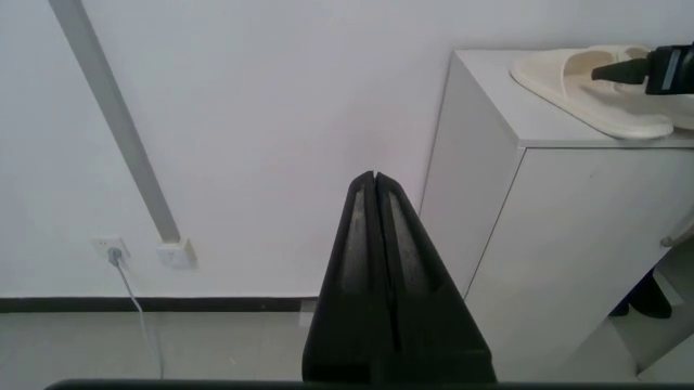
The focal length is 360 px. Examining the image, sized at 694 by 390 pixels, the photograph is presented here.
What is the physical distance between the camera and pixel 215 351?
91.5cm

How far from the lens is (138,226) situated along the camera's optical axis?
2.530 feet

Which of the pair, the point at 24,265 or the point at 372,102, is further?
the point at 24,265

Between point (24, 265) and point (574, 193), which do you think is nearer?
point (574, 193)

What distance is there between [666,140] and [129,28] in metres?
0.660

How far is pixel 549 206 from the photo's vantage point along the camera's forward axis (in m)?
0.372

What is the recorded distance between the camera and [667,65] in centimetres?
31.5

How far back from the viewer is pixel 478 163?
438 mm

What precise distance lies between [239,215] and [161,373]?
46.3cm

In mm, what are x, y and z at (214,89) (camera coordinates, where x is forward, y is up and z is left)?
(567, 175, 211)

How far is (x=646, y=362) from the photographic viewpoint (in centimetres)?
75.4

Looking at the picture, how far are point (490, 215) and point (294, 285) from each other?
630 millimetres

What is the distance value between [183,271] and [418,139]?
2.119 ft

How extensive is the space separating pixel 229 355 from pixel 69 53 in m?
0.737

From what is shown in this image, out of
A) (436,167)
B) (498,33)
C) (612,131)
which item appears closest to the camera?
(612,131)

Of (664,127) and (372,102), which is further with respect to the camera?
(372,102)

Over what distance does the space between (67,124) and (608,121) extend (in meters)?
0.777

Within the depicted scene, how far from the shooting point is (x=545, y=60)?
1.458 ft

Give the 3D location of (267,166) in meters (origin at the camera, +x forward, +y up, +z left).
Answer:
(0.670, 0.061, 0.148)

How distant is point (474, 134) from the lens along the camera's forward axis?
45.2 cm

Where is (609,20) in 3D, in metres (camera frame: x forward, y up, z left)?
(0.521, 0.263, -0.388)

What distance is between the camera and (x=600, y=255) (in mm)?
435

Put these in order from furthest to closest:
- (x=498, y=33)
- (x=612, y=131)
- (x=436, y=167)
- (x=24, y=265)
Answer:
(x=24, y=265)
(x=436, y=167)
(x=498, y=33)
(x=612, y=131)
